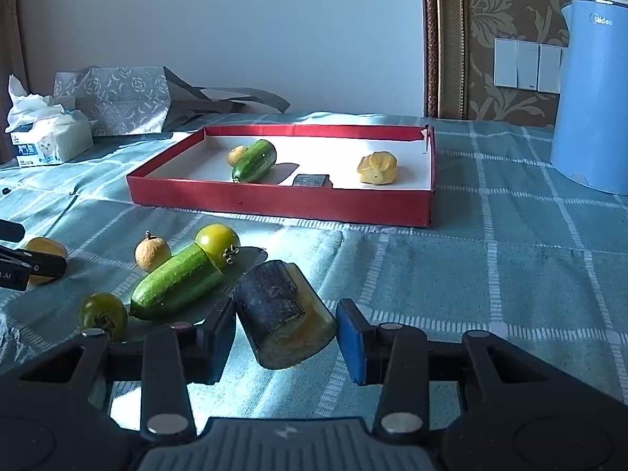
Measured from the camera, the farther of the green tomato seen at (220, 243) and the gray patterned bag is the gray patterned bag.
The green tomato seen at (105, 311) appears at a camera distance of 0.23 m.
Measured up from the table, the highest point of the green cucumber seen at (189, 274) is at 0.03 m.
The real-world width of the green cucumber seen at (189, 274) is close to 0.03 m.
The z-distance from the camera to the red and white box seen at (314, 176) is 0.36 m.
